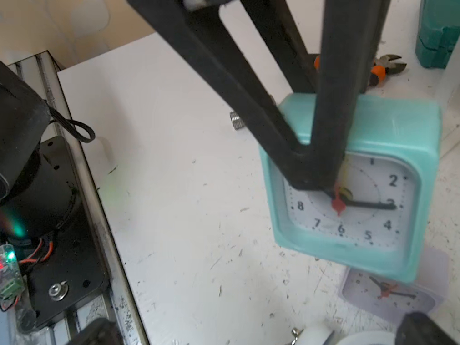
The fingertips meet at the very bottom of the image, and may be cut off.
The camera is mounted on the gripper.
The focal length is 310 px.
Relative to the gripper, how far over to the left or right is the teal clock? 0.042 m to the right
Determine the axial distance between the fingertips and the teal clock. 0.041 m
